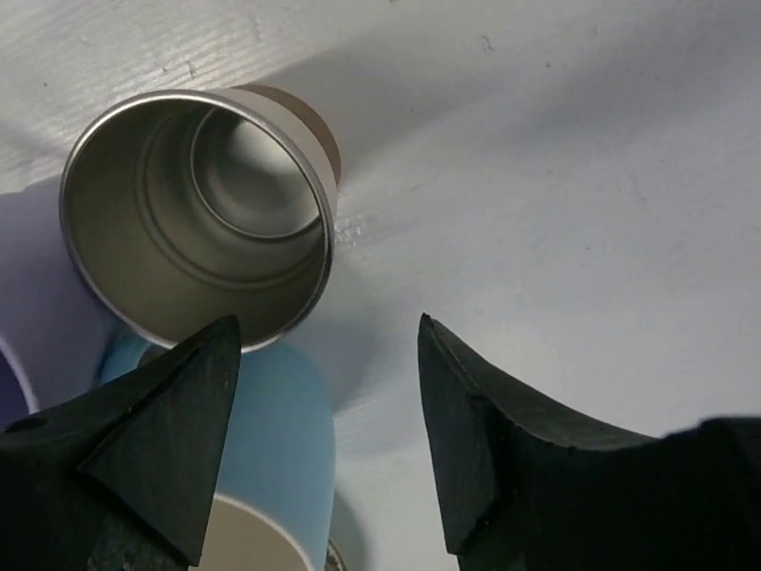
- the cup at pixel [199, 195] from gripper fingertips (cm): 10.5
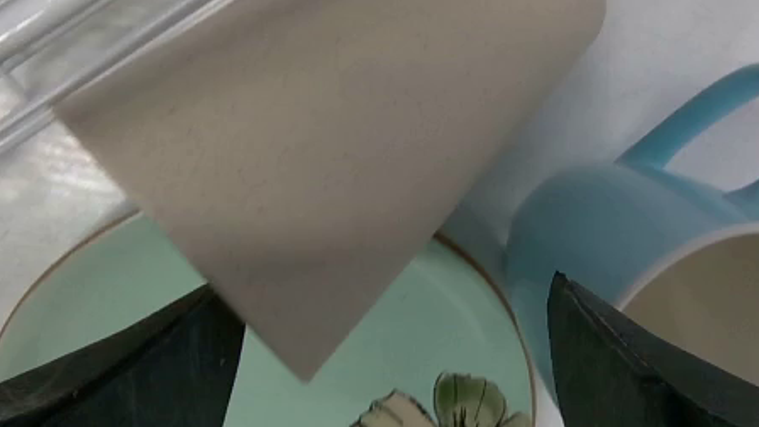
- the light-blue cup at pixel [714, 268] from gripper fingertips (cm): 12.8
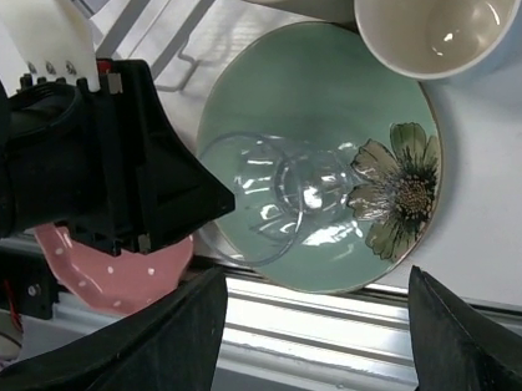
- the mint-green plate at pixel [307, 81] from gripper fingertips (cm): 24.7
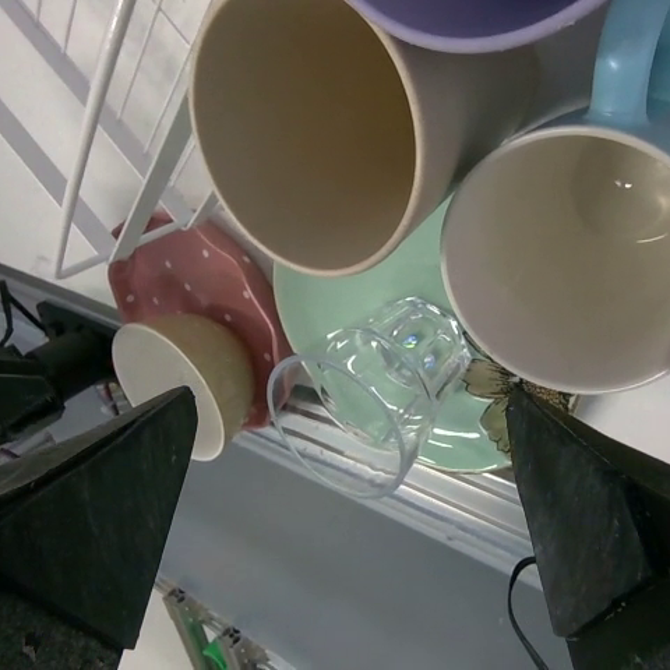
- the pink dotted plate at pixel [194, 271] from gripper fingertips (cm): 31.0
